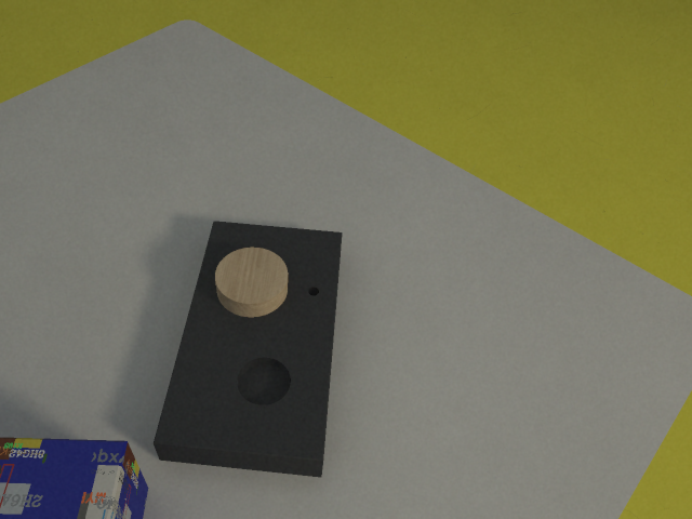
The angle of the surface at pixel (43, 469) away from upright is 90 deg.
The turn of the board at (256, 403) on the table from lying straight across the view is 87 deg.
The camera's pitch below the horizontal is 49 deg.
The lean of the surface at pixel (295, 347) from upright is 90 deg.
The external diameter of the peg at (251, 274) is 3 centimetres.
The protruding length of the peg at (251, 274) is 1 centimetre.
